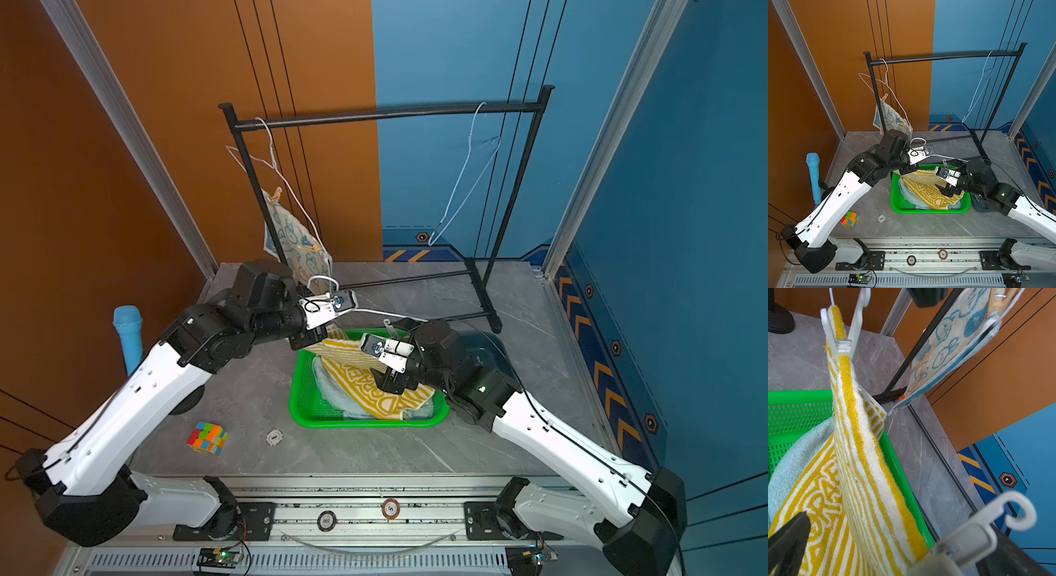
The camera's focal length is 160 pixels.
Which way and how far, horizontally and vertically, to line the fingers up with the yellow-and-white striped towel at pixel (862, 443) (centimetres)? Go 1.9 cm to the left and 2.8 cm up.
